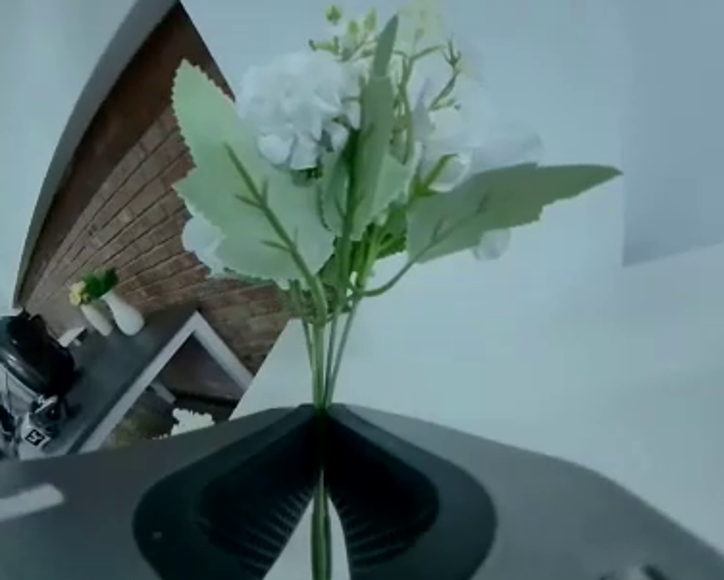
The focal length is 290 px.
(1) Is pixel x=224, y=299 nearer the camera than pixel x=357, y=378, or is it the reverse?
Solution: For pixel x=224, y=299 versus pixel x=357, y=378, closer to the camera is pixel x=357, y=378.
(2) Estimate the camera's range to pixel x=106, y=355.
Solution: The camera's distance to pixel x=106, y=355 comes out to 93.7cm.
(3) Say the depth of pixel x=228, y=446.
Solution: Pixel x=228, y=446 lies at roughly 7.0cm from the camera.
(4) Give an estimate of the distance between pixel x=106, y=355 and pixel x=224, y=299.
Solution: A straight line from pixel x=106, y=355 to pixel x=224, y=299 would be 63.4cm long.
